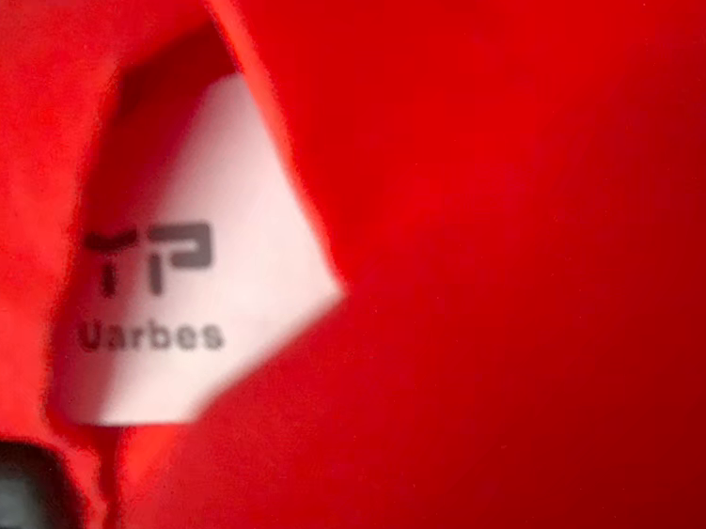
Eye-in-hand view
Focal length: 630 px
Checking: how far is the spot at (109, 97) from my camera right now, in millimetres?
56 mm
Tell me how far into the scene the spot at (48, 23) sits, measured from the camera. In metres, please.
0.058 m
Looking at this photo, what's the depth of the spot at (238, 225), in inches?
2.3 in
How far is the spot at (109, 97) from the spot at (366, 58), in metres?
0.022 m
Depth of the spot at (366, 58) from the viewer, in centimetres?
5.3 cm
